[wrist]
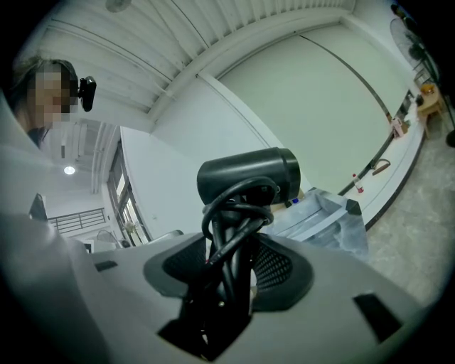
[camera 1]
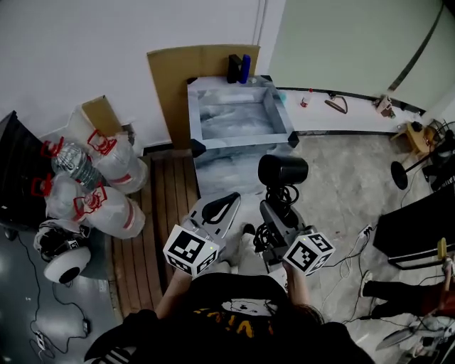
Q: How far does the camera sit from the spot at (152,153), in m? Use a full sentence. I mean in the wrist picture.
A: From the lens, the spot at (152,153) is about 1.4 metres away.
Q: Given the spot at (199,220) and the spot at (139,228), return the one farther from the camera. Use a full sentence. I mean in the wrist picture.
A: Ranking the spot at (199,220) and the spot at (139,228) by depth, the farther comes out as the spot at (139,228).
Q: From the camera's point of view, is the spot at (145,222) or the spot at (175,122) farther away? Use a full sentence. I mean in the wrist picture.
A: Of the spot at (175,122) and the spot at (145,222), the more remote from the camera is the spot at (145,222).
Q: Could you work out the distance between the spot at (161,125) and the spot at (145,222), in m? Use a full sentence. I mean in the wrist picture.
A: The distance of the spot at (161,125) from the spot at (145,222) is about 1.6 metres.
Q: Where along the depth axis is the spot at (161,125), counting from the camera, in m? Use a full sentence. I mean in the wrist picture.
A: The camera is separated from the spot at (161,125) by 1.3 metres.
